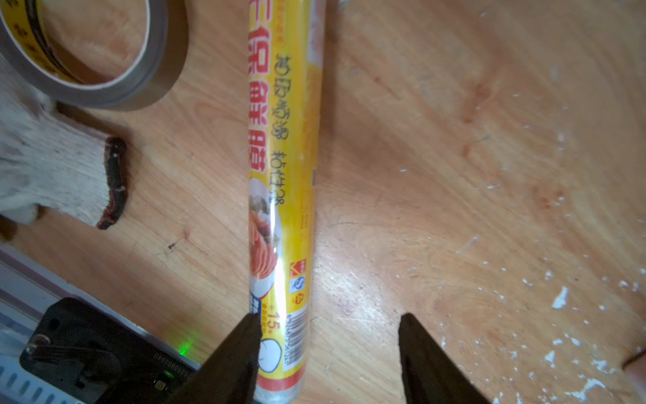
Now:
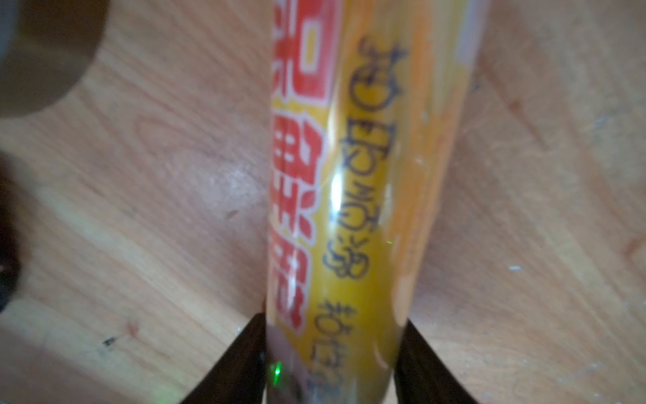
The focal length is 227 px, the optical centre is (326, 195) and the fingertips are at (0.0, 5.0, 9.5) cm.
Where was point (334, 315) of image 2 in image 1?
[277, 157]
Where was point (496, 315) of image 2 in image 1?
[401, 204]
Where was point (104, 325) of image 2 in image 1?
[169, 232]
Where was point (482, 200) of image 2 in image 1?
[374, 130]
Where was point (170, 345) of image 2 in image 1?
[208, 244]
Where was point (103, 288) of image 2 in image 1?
[171, 205]
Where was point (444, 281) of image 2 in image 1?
[365, 183]
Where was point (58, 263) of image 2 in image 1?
[148, 191]
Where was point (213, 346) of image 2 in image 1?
[234, 242]
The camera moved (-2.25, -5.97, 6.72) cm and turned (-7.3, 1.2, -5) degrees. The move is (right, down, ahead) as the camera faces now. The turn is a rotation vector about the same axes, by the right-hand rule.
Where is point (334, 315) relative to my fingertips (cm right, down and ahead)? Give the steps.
Same point in image 1: (277, 157)
Lens distortion: small
Corrected for the turn = (277, 157) rotated by (7.3, -1.2, 5) degrees = (275, 122)
Disparity in y = 122 - 315 = -193 px
Pixels from centre = 122 - 195 = -73 px
Depth = (focal length · move down - pixels from centre · move ahead) / disparity = (227 · (-5.97) - (-73) · 6.72) / (-193) = (-1355.19 - (-490.56)) / (-193) = -864.63 / (-193) = 4.5 cm
Right of the camera ≈ 0.2 cm
Down from the camera ≈ 2.2 cm
From the fingertips = (right, down, depth) - fingertips = (0.2, 2.2, 4.5) - (0.0, 5.0, 9.5) = (0.2, -2.8, -5.0) cm
Between the fingers? no
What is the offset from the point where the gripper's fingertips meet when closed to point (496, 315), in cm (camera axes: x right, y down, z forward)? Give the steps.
Same point in image 1: (401, 204)
Lens distortion: small
Corrected for the turn = (401, 204) rotated by (7.3, -1.2, 5) degrees = (396, 181)
Disparity in y = 181 - 315 = -134 px
Pixels from centre = 181 - 195 = -14 px
Depth = (focal length · move down - pixels from centre · move ahead) / disparity = (227 · (-5.97) - (-14) · 6.72) / (-134) = (-1355.19 - (-94.08)) / (-134) = -1261.11 / (-134) = 9.4 cm
Right of the camera ≈ 7.1 cm
Down from the camera ≈ 4.7 cm
From the fingertips = (right, down, depth) - fingertips = (7.1, 4.7, 9.4) - (0.0, 5.0, 9.5) = (7.1, -0.3, -0.1) cm
Between the fingers? no
